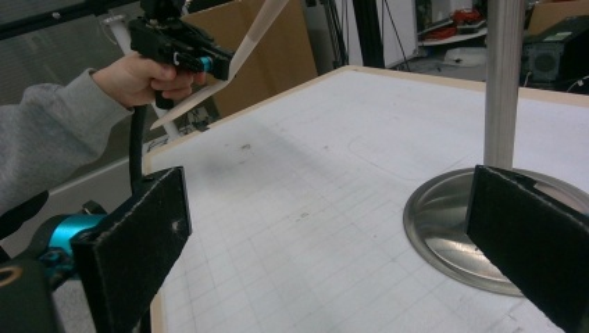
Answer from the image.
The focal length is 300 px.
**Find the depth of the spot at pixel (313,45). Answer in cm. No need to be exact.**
257

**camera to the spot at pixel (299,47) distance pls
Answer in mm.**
2110

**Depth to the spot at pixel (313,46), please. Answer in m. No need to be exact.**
2.58

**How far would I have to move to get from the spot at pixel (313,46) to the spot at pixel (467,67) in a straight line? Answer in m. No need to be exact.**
1.30

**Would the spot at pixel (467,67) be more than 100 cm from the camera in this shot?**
yep

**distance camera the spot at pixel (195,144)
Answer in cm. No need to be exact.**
62

